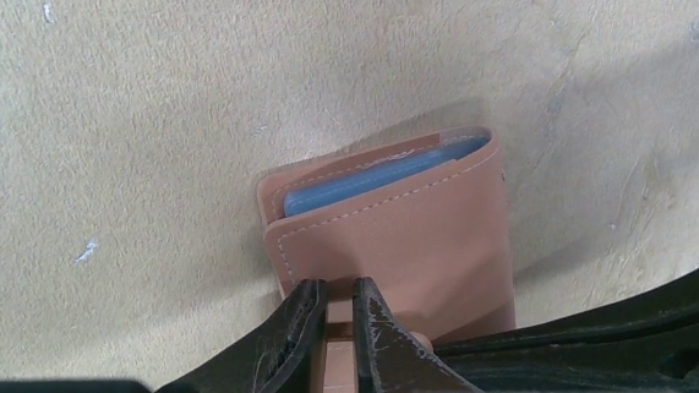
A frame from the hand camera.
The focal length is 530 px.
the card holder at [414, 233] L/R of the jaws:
Right.
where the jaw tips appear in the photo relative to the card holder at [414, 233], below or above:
Below.
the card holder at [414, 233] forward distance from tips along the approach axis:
17 millimeters.
